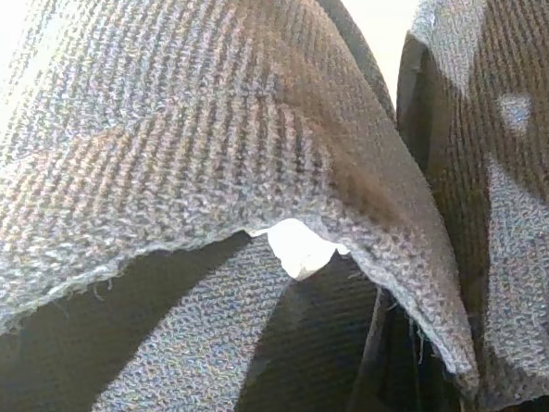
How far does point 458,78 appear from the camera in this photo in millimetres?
121

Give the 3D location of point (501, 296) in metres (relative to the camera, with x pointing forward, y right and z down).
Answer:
(0.090, 0.036, 0.014)

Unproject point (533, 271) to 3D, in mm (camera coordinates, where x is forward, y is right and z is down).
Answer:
(89, 41, 10)

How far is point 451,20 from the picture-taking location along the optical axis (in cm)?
13.0

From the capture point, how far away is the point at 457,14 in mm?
130

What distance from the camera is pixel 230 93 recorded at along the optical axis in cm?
8.9

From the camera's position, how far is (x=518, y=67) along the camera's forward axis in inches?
4.43

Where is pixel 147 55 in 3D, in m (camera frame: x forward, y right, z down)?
(0.098, -0.018, -0.023)

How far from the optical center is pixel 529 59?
11.2 cm

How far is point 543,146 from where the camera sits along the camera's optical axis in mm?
101

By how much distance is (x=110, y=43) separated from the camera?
101 mm

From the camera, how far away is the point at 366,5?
0.407 metres
